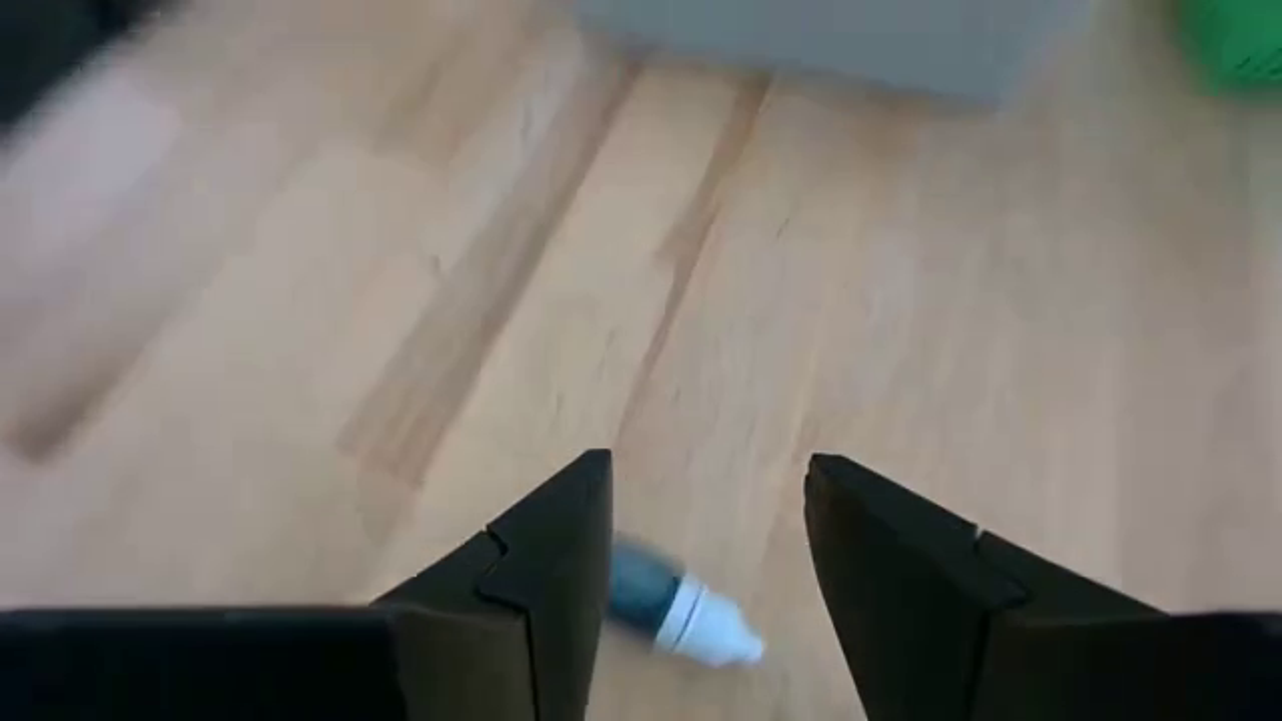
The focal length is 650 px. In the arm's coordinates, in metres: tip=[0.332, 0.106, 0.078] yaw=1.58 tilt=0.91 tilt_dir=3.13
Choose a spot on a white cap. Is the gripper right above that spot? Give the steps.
White cap: pixel (680, 605)
Going straight down, the gripper lands at: (678, 568)
Offset right in the picture ≈ 0.000 m
Offset up in the picture ≈ -0.009 m
Picture right, in the arm's axes = (cos(yaw), sin(yaw)) = (cos(1.58), sin(1.58)) = (-0.009, 1.000)
Picture up, in the arm's axes = (-sin(yaw), cos(yaw)) = (-1.000, -0.009)
Move = offset right × picture right + offset up × picture up = 0.000 × (-0.009, 1.000) + (-0.009) × (-1.000, -0.009) = (0.009, 0.000) m
New position = tip + move = (0.332, 0.106) + (0.009, 0.000) = (0.341, 0.106) m
Distance to move = √(0.009² + 0.000²) = 0.009 m
Lined up (within 0.02 m)? 0.009 < 0.02, so yes
